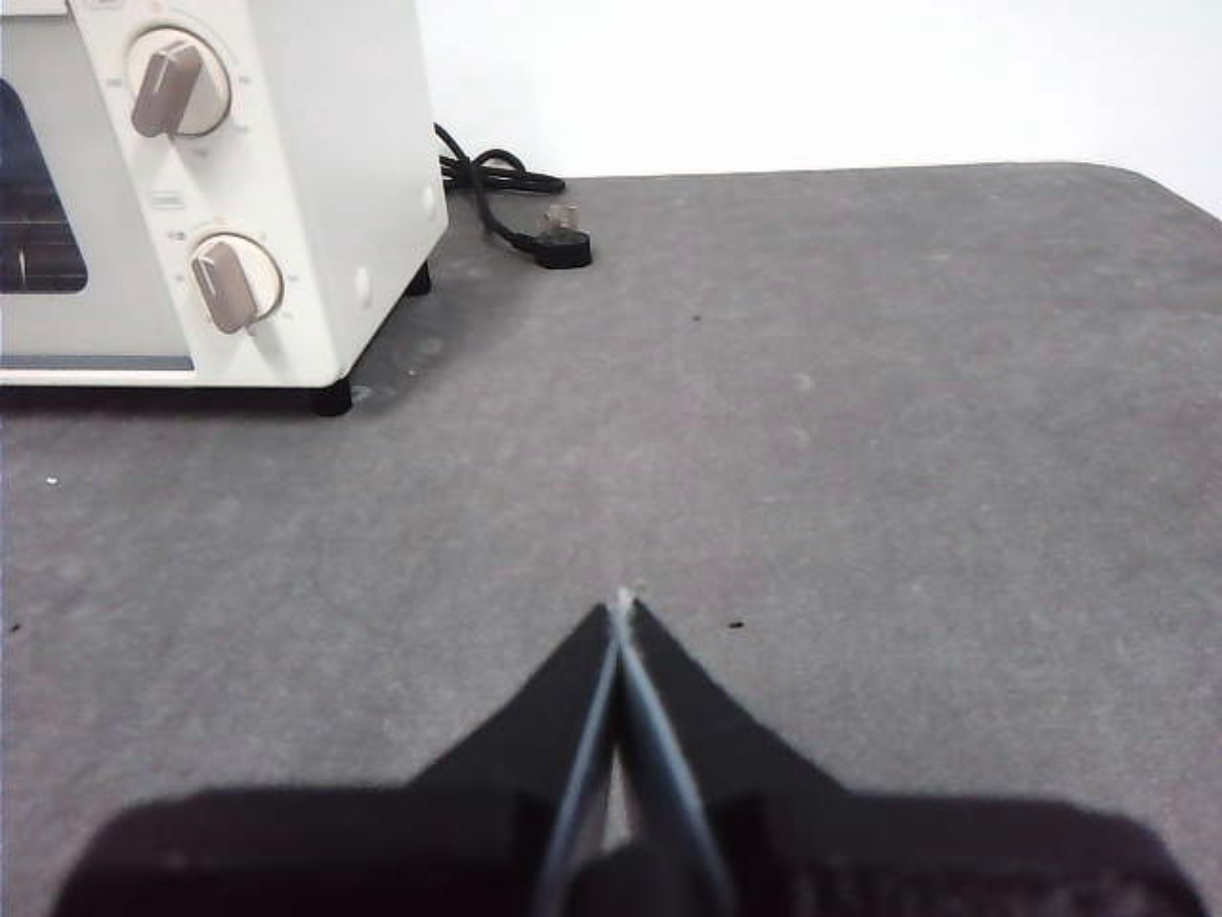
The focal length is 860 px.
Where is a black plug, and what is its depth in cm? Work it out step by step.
Pixel: (562, 247)
Opposite edges: (535, 236), (589, 236)
Apparent size = 589 - 535 = 54 px
Physical size ≈ 3.6 cm
Distance from the camera = focal length × physical size / apparent size = 860 × 3.6 / 54 = 57.3 cm
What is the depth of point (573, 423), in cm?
40.2
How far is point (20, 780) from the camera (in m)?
0.245
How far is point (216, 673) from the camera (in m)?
0.278
